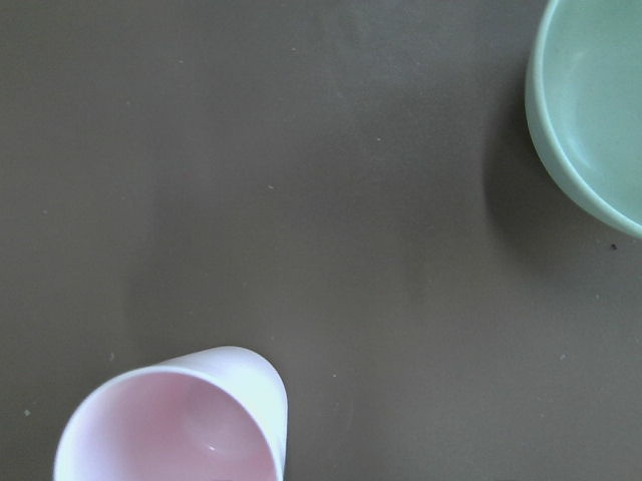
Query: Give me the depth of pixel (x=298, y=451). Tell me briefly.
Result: The camera is 23.0 centimetres from pixel (x=298, y=451).
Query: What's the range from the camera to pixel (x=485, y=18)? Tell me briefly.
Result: 22.9 centimetres or so.
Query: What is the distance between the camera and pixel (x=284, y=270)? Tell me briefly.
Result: It's 23.3 centimetres away.
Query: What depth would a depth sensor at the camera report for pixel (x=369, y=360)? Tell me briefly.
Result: That's 22.9 centimetres.
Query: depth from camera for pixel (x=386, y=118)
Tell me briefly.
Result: Depth: 23.1 centimetres.
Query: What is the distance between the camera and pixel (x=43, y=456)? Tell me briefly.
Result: I'd say 24.0 centimetres.
